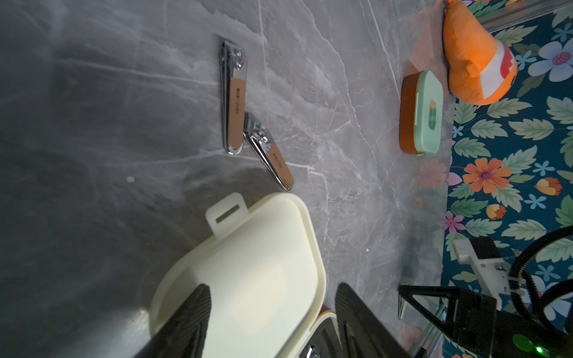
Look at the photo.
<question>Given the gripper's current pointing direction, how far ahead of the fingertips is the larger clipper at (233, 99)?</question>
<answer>60 millimeters.</answer>
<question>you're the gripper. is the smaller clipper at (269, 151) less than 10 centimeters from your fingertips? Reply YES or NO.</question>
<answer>YES</answer>
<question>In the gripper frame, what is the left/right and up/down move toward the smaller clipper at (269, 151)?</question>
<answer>Left by 5 millimeters / up by 44 millimeters.</answer>
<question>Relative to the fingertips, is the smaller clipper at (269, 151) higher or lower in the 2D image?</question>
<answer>Higher.</answer>
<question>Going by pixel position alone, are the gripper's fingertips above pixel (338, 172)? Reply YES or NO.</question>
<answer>NO.</answer>
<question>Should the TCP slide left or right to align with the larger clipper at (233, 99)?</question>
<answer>Left!</answer>
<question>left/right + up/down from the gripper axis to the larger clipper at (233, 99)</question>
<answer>Left by 25 millimeters / up by 75 millimeters.</answer>
